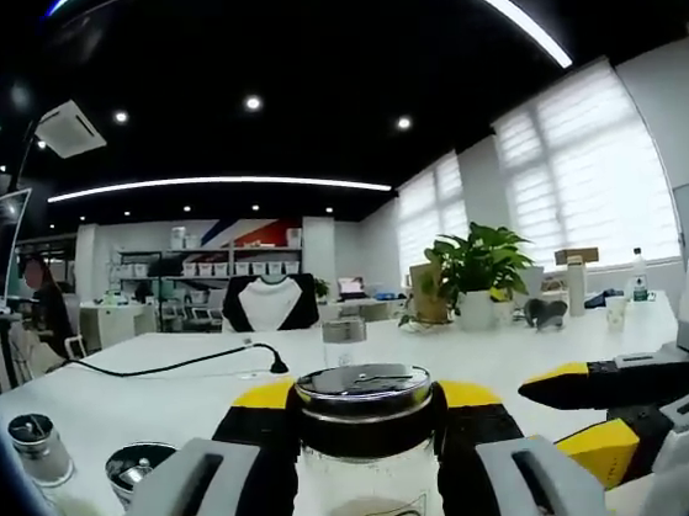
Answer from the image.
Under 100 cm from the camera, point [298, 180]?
no
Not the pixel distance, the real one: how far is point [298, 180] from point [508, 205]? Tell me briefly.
Close to 284 cm.
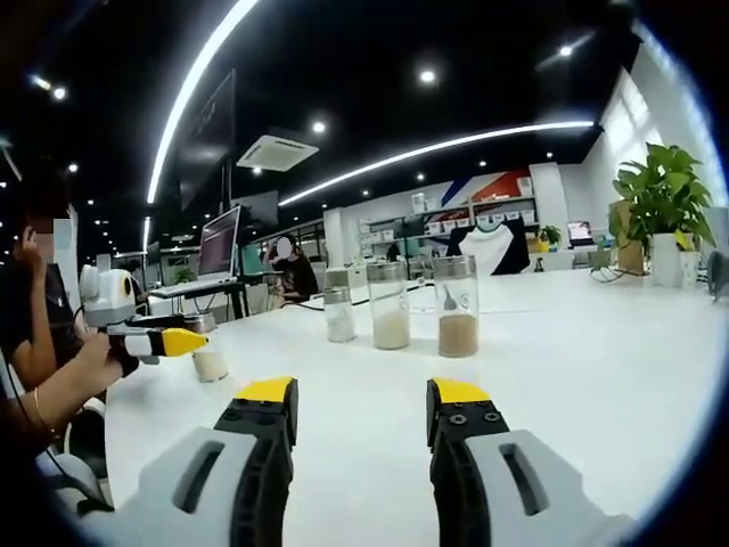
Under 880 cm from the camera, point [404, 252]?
yes
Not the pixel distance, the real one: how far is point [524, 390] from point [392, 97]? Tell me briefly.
Close to 329 cm.
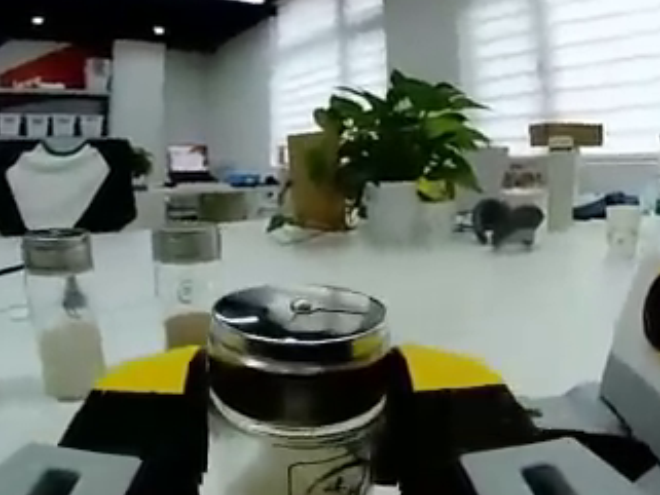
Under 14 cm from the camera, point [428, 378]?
yes
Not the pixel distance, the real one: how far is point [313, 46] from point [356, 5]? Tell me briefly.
Close to 65 cm.
